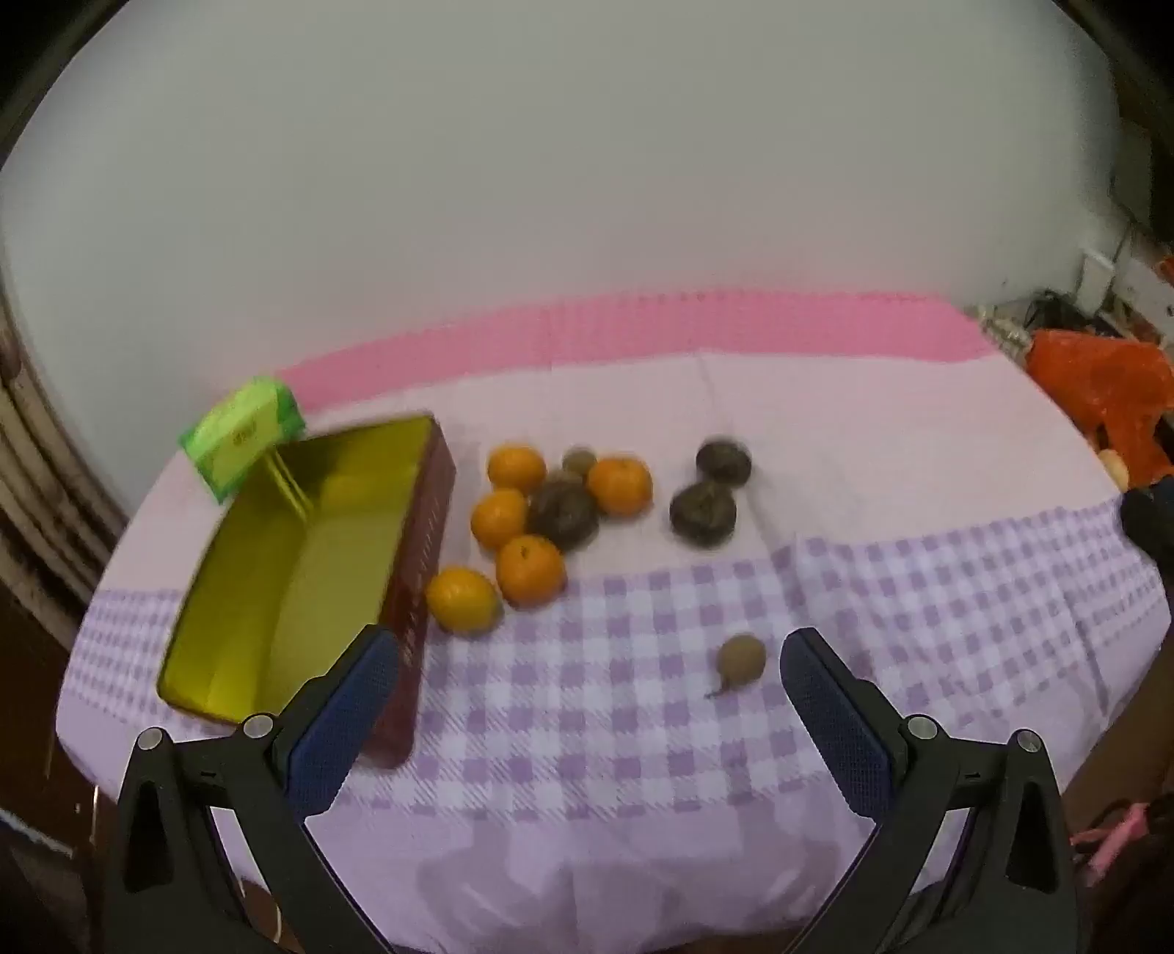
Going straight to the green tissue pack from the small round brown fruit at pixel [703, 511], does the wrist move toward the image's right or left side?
left

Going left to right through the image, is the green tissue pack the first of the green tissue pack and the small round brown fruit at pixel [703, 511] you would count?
yes

